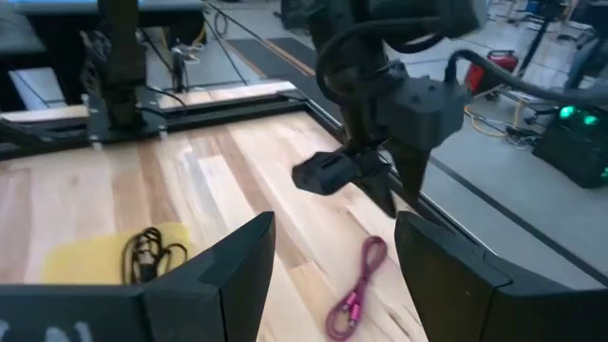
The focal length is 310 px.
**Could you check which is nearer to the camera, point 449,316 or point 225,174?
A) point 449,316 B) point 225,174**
A) point 449,316

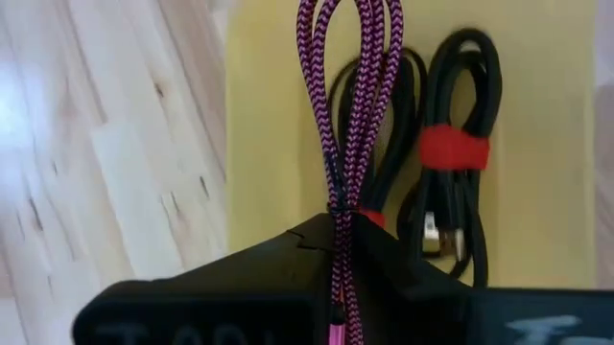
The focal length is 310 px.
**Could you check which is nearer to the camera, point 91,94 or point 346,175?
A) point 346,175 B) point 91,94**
A) point 346,175

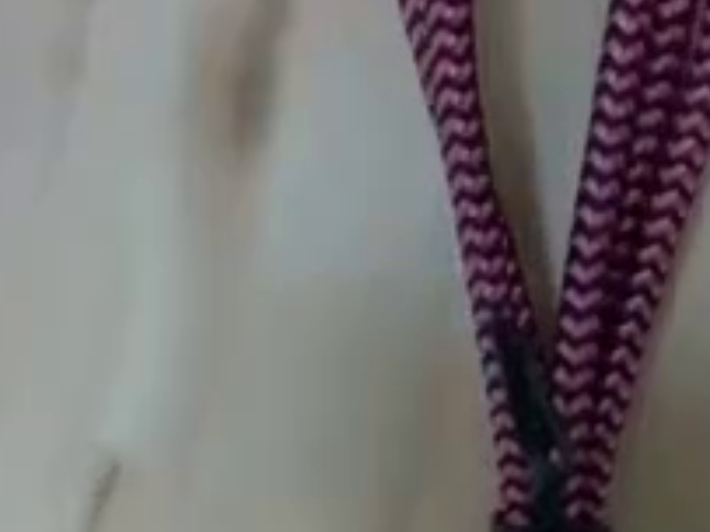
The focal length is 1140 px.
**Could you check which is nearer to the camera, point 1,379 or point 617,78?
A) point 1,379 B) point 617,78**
B) point 617,78

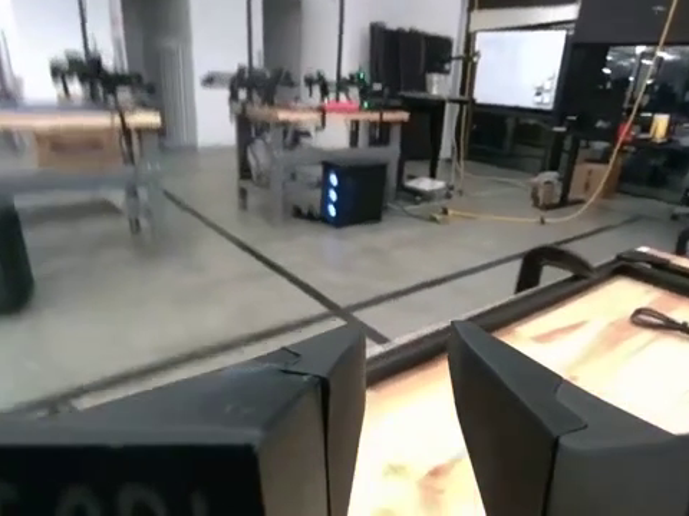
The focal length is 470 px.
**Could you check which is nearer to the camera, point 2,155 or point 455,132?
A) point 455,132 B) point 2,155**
B) point 2,155

